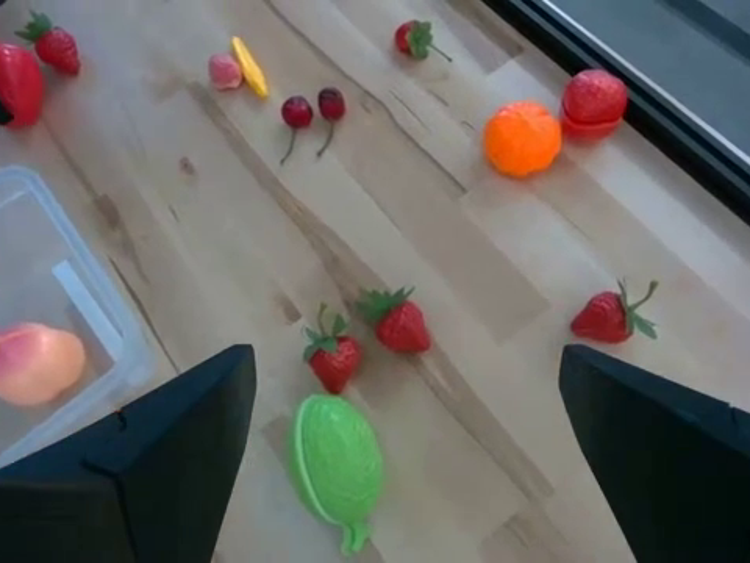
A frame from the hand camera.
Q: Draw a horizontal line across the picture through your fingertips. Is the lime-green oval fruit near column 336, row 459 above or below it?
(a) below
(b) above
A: a
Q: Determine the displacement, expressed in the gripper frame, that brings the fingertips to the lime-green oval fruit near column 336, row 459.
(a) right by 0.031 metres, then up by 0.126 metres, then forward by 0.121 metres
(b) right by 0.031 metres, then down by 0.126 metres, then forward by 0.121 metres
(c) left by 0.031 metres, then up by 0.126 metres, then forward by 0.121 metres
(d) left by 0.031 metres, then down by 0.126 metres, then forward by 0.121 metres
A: d
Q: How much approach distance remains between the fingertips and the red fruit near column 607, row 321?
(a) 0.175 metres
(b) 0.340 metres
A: a
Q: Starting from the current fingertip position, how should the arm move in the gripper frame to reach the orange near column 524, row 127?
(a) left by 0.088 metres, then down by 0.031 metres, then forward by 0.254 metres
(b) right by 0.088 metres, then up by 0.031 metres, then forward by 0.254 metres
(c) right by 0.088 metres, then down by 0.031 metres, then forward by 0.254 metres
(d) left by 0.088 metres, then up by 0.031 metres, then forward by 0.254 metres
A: b
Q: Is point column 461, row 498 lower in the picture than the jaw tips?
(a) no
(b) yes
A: b
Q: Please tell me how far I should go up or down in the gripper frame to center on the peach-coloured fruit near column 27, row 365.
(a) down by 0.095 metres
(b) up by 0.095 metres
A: a
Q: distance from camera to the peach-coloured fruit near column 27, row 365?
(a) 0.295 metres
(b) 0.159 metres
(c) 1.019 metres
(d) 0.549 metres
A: a
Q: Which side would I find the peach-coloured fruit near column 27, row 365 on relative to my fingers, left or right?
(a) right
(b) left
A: b
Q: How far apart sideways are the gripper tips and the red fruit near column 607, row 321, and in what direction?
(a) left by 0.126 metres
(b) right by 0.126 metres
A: b
